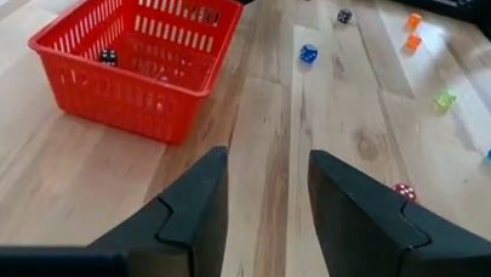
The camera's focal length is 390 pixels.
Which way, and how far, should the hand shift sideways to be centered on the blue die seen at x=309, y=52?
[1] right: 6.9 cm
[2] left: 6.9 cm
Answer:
[1]
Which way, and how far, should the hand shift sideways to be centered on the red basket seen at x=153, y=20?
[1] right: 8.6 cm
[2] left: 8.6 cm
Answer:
[2]
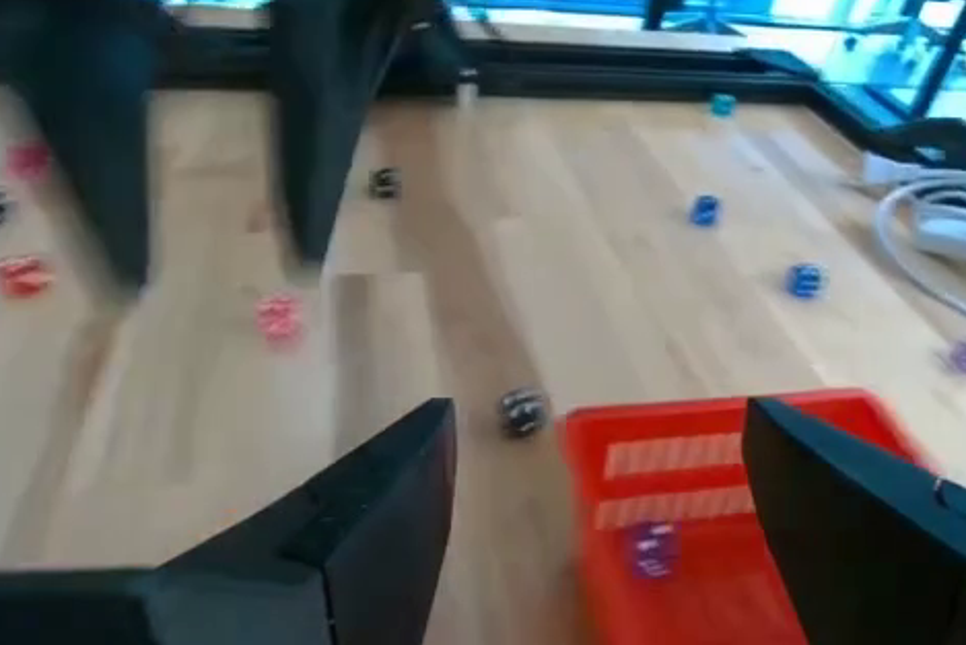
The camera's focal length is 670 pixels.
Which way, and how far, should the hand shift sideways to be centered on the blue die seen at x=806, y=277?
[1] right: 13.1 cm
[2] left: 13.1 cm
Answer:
[1]
